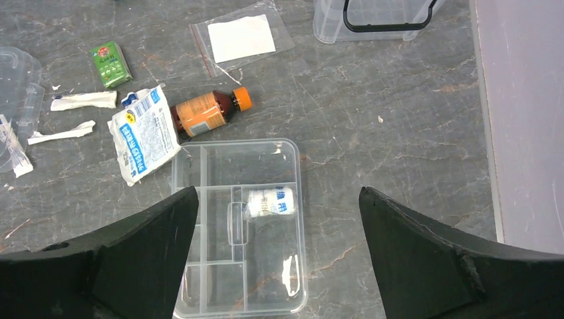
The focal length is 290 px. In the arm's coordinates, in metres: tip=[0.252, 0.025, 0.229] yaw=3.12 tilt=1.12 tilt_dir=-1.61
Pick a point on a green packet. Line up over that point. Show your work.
Green packet: pixel (110, 63)
Where the gripper would land: (275, 212)
Offset right in the picture ~ -0.220 m
Offset up in the picture ~ 0.196 m
Picture right, in the arm's axes = (cos(yaw), sin(yaw)) = (cos(3.12), sin(3.12)) = (-1.000, 0.022)
Picture up, in the arm's axes = (-sin(yaw), cos(yaw)) = (-0.022, -1.000)
Move = offset right * picture right + offset up * picture up = -0.220 * (-1.000, 0.022) + 0.196 * (-0.022, -1.000) = (0.216, -0.201) m
New position = tip + move = (0.252, 0.025) + (0.216, -0.201) = (0.468, -0.176) m
Length of the move = sqrt(0.216**2 + (-0.201)**2) = 0.295 m
Lined up before moving (within 0.02 m)? 0.295 >= 0.02, so no
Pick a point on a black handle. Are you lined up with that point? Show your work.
Black handle: pixel (404, 26)
Where the gripper would land: (275, 212)
Offset right in the picture ~ 0.159 m
Offset up in the picture ~ 0.223 m
Picture right, in the arm's axes = (cos(yaw), sin(yaw)) = (cos(3.12), sin(3.12)) = (-1.000, 0.022)
Picture up, in the arm's axes = (-sin(yaw), cos(yaw)) = (-0.022, -1.000)
Move = offset right * picture right + offset up * picture up = 0.159 * (-1.000, 0.022) + 0.223 * (-0.022, -1.000) = (-0.164, -0.220) m
New position = tip + move = (0.252, 0.025) + (-0.164, -0.220) = (0.088, -0.195) m
Length of the move = sqrt((-0.164)**2 + (-0.220)**2) = 0.274 m
Lined up (within 0.02 m)? 0.274 >= 0.02, so no
